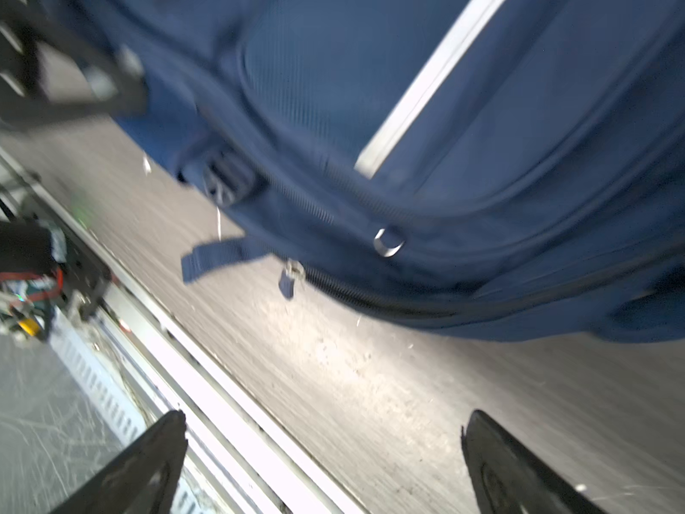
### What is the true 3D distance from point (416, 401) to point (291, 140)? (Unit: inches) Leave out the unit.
6.7

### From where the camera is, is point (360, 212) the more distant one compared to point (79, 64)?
no

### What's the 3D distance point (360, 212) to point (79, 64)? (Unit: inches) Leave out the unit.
7.6

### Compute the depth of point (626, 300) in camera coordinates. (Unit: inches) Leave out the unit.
5.0

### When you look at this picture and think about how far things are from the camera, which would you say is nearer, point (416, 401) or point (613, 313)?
point (613, 313)

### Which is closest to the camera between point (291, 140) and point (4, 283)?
point (291, 140)

